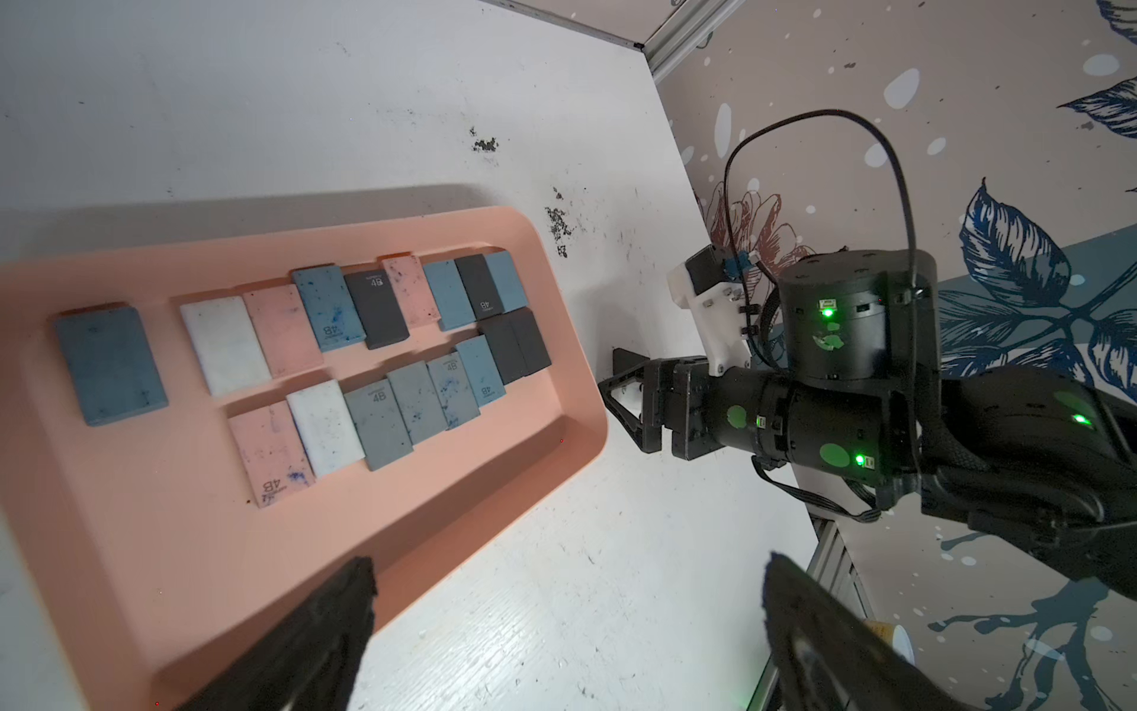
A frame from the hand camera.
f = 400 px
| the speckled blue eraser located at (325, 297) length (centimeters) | 4.6 |
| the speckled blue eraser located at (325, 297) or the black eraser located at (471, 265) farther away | black eraser |
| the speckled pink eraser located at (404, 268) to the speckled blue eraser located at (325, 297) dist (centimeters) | 5.2 |
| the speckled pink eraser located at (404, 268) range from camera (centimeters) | 26.6 |
